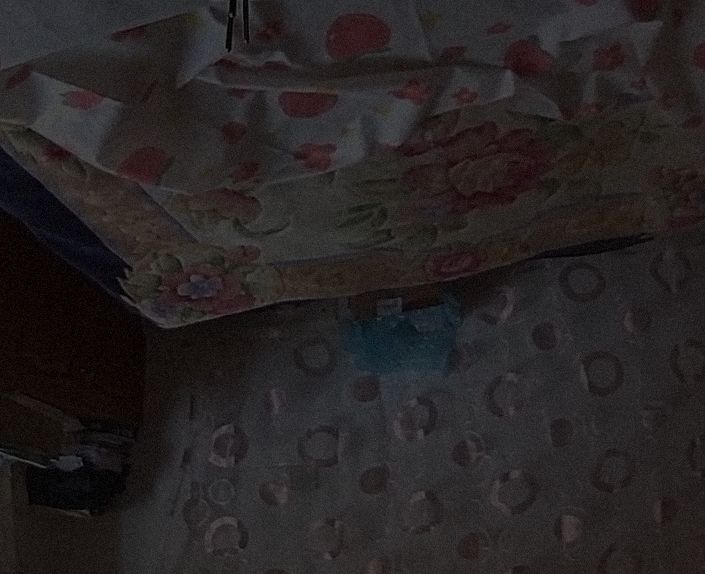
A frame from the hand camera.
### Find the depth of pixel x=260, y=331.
212 cm

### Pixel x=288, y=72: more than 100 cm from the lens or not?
no

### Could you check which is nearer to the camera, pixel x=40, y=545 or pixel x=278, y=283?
pixel x=278, y=283

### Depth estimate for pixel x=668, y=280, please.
185 cm

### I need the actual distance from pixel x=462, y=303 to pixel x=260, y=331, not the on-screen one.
71 cm

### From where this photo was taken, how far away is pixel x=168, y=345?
220 cm

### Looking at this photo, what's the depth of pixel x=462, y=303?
203 cm

